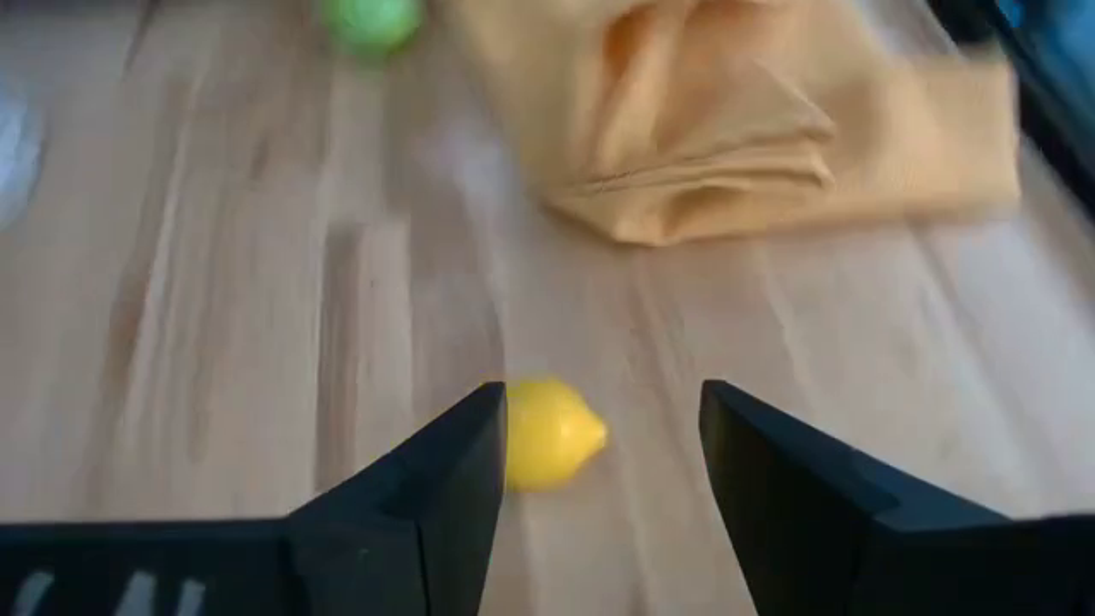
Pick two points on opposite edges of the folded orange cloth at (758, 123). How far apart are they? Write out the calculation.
True span ≈ 28.2 cm
Opposite edges: (502, 123), (1017, 123)
Apparent span = 1017 - 502 = 515 px
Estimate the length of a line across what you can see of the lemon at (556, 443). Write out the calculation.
True span ≈ 4.3 cm
Opposite edges: (556, 380), (556, 486)
Apparent span = 486 - 380 = 106 px
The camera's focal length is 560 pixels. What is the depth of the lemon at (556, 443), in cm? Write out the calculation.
Depth = focal length × true span / apparent span = 560 × 4.3 / 106 = 22.7 cm
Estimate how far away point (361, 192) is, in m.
0.309
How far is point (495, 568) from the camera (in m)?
0.225
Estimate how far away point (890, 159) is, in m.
0.285
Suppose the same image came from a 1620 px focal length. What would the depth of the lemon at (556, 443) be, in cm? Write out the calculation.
Depth = focal length × true span / apparent span = 1620 × 4.3 / 106 = 65.7 cm
